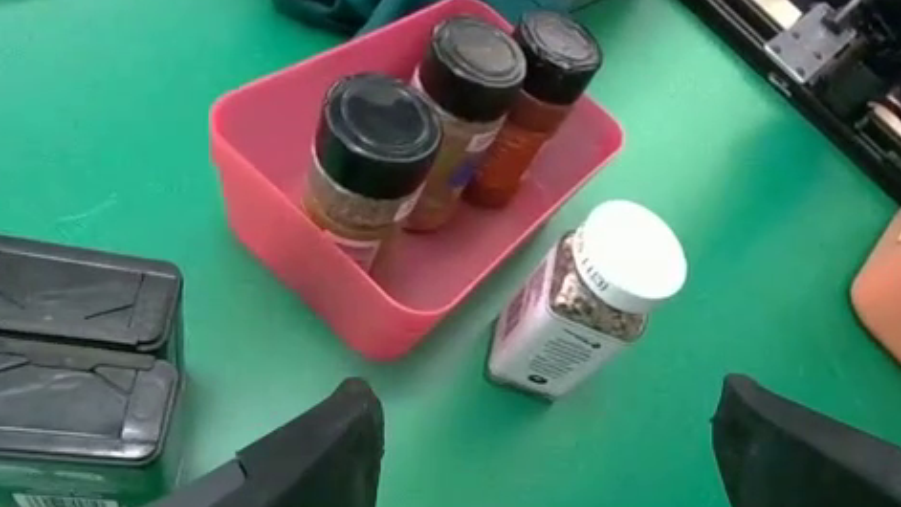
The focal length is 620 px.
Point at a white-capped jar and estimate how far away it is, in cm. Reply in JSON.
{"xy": [609, 274], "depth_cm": 22.8}
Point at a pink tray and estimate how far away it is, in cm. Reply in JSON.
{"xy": [383, 308], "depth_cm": 24.2}
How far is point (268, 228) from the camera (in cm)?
26.4
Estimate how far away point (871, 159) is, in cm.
56.7
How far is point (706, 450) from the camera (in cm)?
34.6
